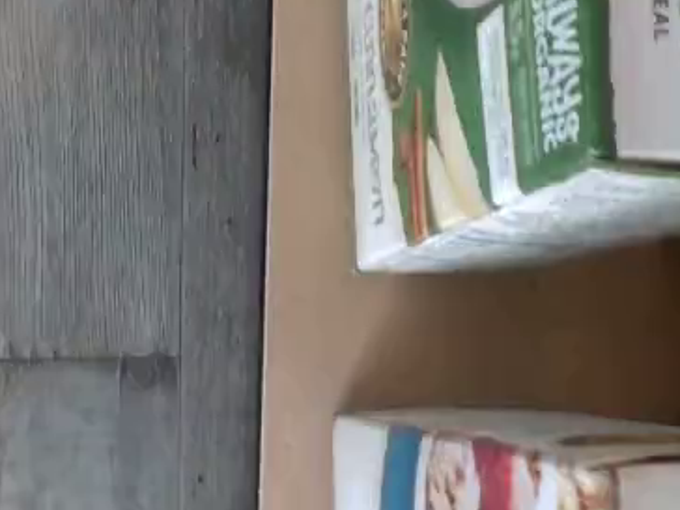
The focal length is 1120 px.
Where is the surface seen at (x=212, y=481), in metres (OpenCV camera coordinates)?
(-0.049, 0.087, 0.439)

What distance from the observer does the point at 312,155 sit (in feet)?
1.24

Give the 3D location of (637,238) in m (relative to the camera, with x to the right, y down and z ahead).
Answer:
(0.071, -0.004, 0.266)

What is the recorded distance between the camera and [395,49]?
297mm

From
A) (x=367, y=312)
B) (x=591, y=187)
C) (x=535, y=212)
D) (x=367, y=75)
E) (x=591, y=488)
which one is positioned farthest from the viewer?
(x=367, y=312)

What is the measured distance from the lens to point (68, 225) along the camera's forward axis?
0.44 meters

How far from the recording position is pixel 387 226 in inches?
12.54

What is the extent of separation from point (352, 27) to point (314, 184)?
0.05 m

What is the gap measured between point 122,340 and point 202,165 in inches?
3.00

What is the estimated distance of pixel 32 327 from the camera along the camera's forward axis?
0.44 meters

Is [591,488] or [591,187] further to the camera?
[591,187]

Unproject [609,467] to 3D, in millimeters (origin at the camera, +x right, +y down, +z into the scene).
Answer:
(41, 32, 173)

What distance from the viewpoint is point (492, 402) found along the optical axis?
1.232 feet

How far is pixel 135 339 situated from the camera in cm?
44.1

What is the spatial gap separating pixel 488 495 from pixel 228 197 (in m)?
0.26

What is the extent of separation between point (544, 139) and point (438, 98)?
6.8 centimetres

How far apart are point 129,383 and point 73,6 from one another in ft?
0.50

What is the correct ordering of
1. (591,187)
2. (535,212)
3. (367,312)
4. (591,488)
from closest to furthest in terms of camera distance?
(591,488) → (591,187) → (535,212) → (367,312)

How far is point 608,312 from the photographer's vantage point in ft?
1.26

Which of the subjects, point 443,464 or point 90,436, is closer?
point 443,464

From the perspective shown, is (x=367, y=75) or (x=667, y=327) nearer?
(x=367, y=75)

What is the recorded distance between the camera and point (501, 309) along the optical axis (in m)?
0.38

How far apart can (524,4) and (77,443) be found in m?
0.29
